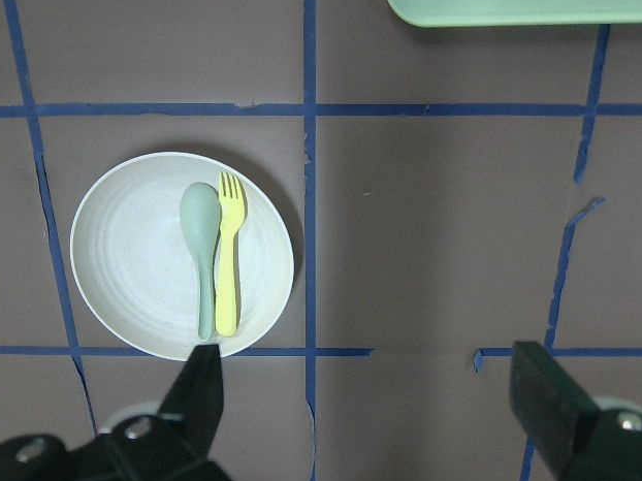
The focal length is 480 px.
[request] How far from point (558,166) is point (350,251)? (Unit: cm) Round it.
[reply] 20
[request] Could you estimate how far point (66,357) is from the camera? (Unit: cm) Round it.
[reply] 50
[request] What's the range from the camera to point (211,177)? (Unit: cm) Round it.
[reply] 42
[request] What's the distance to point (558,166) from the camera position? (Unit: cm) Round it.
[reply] 42
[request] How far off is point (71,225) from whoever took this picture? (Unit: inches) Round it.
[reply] 18
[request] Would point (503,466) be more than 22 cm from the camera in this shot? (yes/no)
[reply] yes
